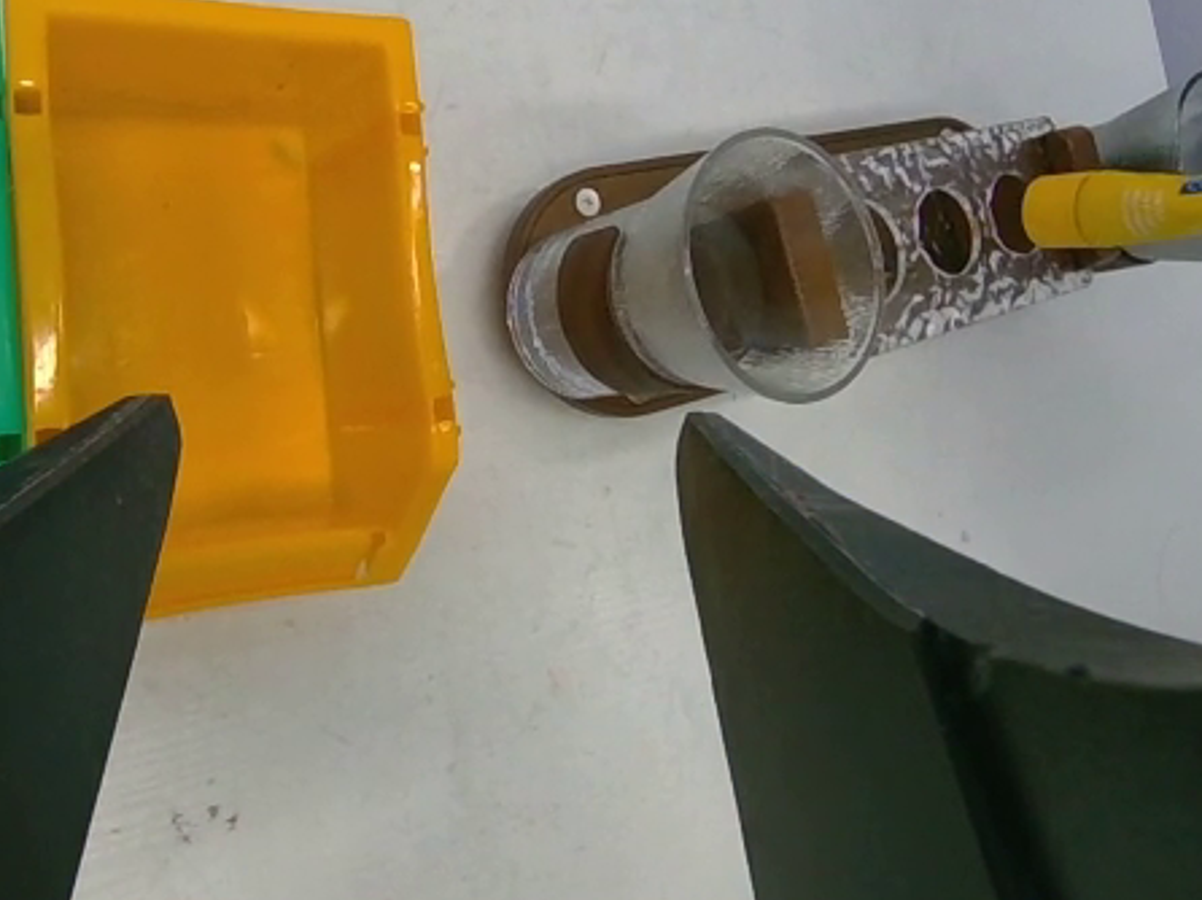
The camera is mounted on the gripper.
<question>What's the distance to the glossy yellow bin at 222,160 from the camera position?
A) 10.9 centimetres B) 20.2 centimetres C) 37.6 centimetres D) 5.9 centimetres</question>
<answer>C) 37.6 centimetres</answer>
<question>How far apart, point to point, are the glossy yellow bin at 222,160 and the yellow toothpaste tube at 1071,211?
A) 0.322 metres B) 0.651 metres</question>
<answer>A) 0.322 metres</answer>
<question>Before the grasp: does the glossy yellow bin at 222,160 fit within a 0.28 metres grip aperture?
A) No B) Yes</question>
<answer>B) Yes</answer>
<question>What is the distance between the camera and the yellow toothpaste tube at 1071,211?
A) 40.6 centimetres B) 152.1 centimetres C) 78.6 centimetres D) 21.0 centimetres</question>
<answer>A) 40.6 centimetres</answer>
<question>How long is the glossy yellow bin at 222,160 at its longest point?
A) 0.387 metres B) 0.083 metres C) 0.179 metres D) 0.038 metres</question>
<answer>C) 0.179 metres</answer>
